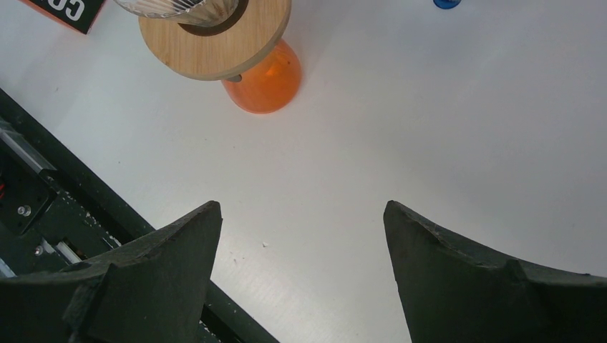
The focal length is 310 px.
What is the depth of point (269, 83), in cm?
31.0
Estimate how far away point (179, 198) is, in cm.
36.4
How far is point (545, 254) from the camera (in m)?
0.297
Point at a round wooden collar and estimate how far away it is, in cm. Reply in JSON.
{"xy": [211, 57], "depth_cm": 22.2}
